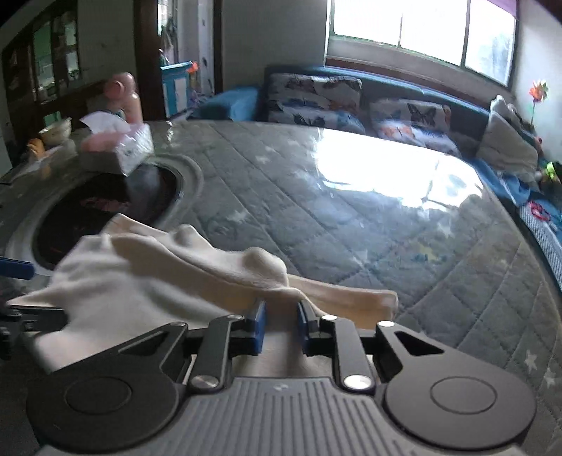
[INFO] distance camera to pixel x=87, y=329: 12.9 centimeters
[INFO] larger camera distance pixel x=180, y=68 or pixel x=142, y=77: pixel x=180, y=68
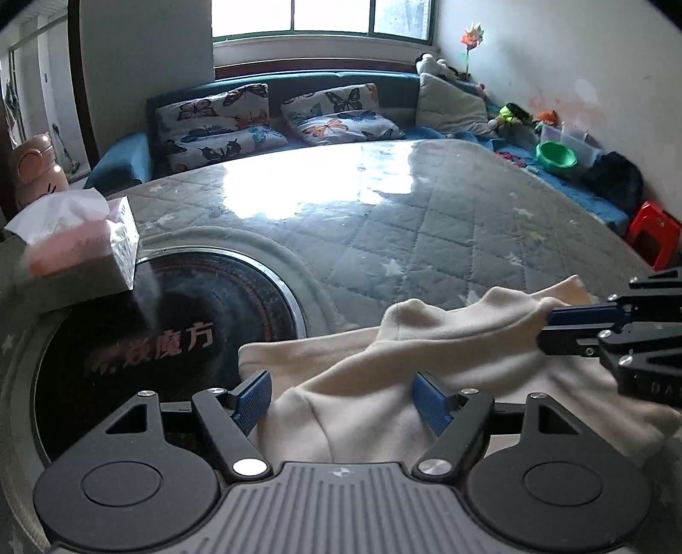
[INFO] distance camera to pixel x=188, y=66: 120.1 centimeters
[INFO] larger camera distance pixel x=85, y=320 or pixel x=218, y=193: pixel x=218, y=193
